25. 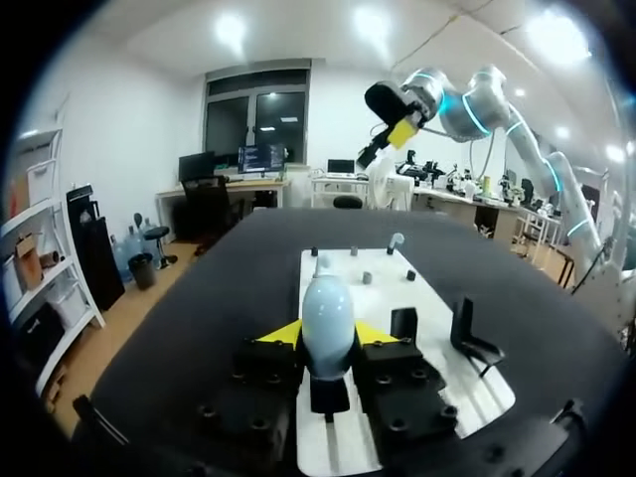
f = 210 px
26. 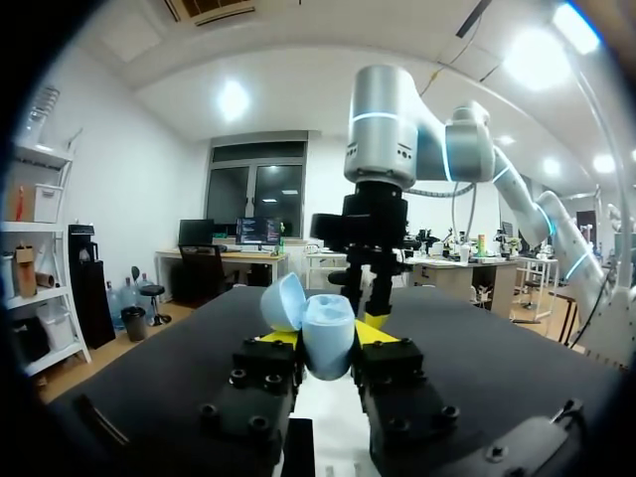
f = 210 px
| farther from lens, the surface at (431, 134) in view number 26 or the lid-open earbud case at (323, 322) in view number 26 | the surface at (431, 134) in view number 26 |
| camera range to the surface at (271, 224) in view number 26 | 236 cm |
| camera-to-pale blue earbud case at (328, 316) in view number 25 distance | 9 cm |
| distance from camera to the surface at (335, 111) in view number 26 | 222 cm |
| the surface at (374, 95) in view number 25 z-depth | 29 cm |
